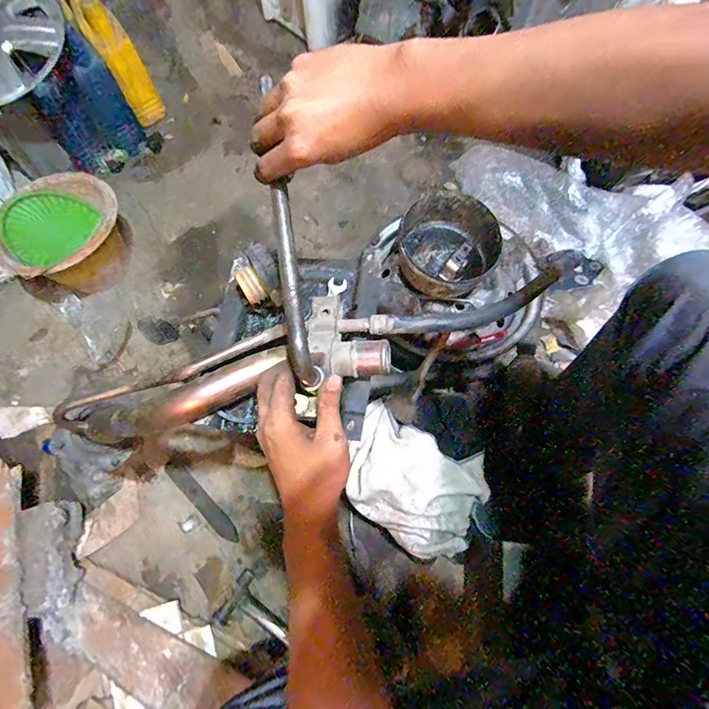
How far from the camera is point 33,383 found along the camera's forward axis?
2.774ft

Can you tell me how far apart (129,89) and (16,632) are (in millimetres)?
1193

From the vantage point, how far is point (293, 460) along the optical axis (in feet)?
1.095

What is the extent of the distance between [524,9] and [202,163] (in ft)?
2.830

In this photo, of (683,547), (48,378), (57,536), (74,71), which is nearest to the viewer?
(683,547)

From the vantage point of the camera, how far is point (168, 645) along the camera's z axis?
628 mm

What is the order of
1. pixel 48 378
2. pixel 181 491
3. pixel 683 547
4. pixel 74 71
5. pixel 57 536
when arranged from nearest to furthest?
pixel 683 547, pixel 57 536, pixel 181 491, pixel 48 378, pixel 74 71

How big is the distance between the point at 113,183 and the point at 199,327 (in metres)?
0.512

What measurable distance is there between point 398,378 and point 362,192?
0.554m

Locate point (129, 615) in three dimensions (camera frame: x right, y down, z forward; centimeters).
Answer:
(-36.1, 42.0, 64.6)

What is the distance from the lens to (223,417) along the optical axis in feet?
1.346

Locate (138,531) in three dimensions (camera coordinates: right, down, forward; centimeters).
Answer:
(-38.7, 31.7, 72.3)

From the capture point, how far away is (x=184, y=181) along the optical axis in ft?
3.500

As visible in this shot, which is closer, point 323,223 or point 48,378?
point 48,378

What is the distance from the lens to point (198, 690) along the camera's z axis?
59.4cm

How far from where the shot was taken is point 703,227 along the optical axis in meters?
0.799

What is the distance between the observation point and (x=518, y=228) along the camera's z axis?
0.914 m

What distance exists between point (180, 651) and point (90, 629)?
0.143 meters

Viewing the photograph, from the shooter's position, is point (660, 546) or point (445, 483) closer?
point (660, 546)

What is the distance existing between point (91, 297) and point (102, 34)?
2.119 feet

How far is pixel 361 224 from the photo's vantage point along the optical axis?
3.505 ft

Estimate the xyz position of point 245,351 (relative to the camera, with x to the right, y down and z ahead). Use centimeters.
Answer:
(-11.6, -0.3, 42.6)
